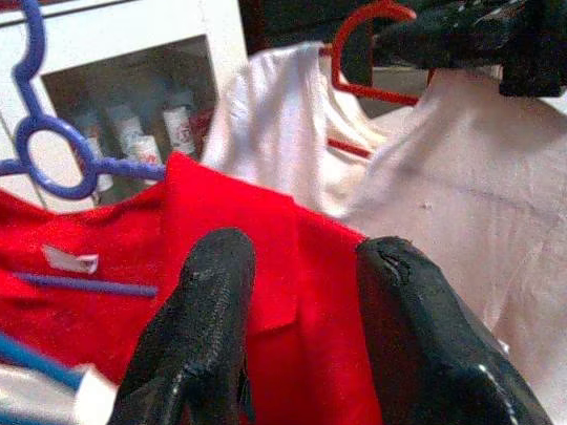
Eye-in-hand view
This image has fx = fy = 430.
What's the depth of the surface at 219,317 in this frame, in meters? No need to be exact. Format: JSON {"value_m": 0.07}
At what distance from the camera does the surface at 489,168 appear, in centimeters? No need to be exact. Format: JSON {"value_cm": 26}
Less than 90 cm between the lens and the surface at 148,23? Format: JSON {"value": true}
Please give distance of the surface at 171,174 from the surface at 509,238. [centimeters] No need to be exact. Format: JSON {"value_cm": 20}
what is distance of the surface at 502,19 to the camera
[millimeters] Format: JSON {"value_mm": 189}
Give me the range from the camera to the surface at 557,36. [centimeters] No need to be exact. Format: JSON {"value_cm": 19}
